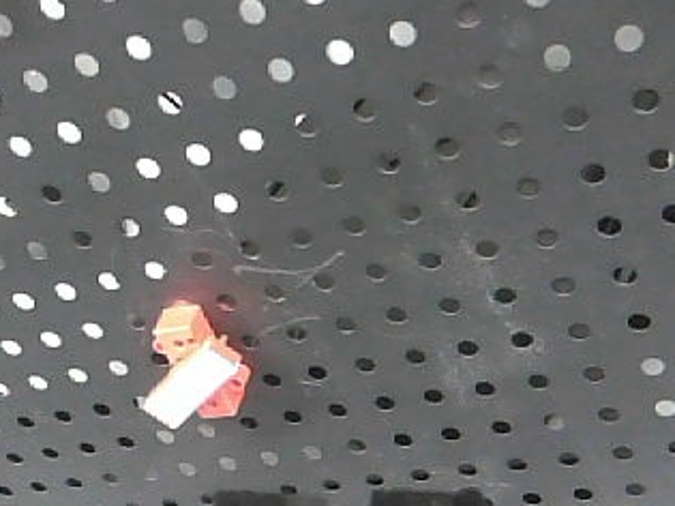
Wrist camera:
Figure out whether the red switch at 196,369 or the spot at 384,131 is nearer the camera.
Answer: The spot at 384,131.
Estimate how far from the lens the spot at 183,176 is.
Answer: 29.0 centimetres.
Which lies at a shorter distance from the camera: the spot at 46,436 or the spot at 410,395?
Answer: The spot at 410,395.
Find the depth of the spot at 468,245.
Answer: 28.2 centimetres.
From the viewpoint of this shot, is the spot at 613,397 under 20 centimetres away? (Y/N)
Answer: N.
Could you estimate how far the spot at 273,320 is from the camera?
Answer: 31.6 centimetres.
